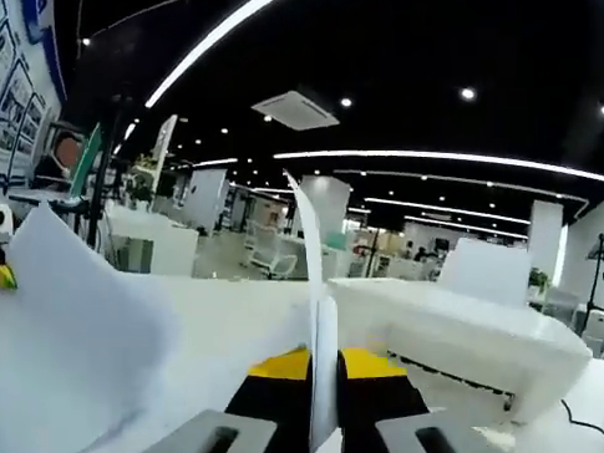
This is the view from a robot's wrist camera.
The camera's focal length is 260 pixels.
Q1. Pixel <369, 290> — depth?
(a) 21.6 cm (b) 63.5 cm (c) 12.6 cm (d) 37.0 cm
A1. d

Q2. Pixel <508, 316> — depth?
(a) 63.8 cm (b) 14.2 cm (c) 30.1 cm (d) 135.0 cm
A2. c

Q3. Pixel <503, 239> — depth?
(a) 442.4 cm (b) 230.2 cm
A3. a

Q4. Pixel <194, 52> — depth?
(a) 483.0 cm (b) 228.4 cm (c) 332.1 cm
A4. b

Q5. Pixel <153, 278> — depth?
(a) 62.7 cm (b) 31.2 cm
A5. a

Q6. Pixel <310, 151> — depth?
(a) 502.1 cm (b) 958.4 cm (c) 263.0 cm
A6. a

